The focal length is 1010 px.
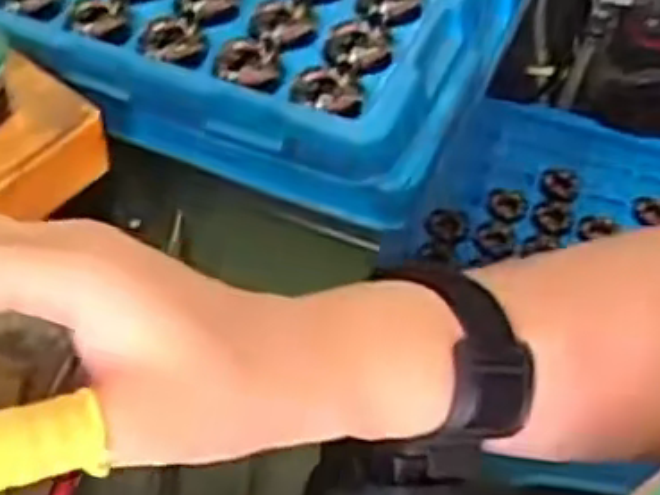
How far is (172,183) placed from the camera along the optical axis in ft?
1.482

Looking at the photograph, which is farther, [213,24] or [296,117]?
[213,24]

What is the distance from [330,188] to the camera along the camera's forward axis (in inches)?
16.95

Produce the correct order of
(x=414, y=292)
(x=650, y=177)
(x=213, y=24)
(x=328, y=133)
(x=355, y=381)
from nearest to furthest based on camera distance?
(x=355, y=381), (x=414, y=292), (x=328, y=133), (x=213, y=24), (x=650, y=177)

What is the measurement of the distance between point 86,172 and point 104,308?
16.0 centimetres

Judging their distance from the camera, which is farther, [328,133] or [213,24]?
[213,24]

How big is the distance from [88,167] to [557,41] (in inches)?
30.69

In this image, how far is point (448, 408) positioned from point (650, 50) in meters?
0.654

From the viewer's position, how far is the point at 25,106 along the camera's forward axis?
403mm

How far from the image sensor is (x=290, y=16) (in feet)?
1.555

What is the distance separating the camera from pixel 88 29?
0.458 meters

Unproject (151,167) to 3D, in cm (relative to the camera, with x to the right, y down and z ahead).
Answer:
(-8.1, -3.6, 44.7)

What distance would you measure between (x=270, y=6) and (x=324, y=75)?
0.054 m

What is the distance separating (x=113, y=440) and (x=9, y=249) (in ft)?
0.195

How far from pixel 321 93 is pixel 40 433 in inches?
9.01

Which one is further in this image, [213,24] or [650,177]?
[650,177]

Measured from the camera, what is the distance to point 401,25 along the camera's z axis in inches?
18.58

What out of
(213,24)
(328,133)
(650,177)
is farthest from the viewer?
(650,177)

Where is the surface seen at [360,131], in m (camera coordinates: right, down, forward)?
(0.012, -0.048, 0.414)

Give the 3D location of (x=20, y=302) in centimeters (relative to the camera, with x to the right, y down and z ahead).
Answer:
(-8.4, 1.5, 26.8)

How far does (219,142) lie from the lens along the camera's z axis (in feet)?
1.434

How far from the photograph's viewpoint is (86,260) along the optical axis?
0.276m

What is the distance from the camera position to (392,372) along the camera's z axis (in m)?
0.316
